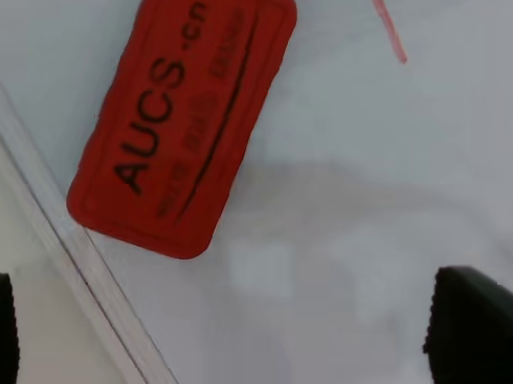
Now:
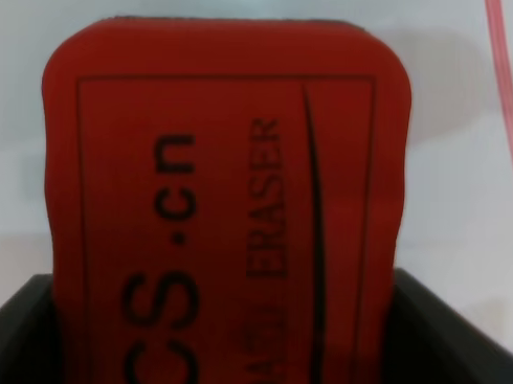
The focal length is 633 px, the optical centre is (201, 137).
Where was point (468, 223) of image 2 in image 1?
[349, 27]
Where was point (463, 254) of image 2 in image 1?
[351, 49]
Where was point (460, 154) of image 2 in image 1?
out of view
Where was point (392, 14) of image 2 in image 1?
out of view
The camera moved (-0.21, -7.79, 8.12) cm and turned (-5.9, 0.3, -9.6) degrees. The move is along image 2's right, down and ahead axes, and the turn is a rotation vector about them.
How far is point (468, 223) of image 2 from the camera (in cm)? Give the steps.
Same point in image 1: (349, 27)
Lens distortion: small
With the camera's turn undone = (349, 27) rotated by (5.9, -0.3, 9.6) degrees = (371, -14)
Disparity in y = -14 - 223 = -237 px
Pixels from centre = -14 - 137 = -151 px
Depth = (focal length · move down - pixels from centre · move ahead) / disparity = (633 · (-7.79) - (-151) · 8.12) / (-237) = (-4931.07 - (-1226.12)) / (-237) = -3704.95 / (-237) = 15.6 cm
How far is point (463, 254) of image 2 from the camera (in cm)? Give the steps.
Same point in image 1: (351, 49)
Lens distortion: small
With the camera's turn undone = (351, 49) rotated by (5.9, -0.3, 9.6) degrees = (368, 9)
Disparity in y = 9 - 254 = -245 px
Pixels from centre = 9 - 137 = -128 px
Depth = (focal length · move down - pixels from centre · move ahead) / disparity = (633 · (-7.79) - (-128) · 8.12) / (-245) = (-4931.07 - (-1039.36)) / (-245) = -3891.71 / (-245) = 15.9 cm
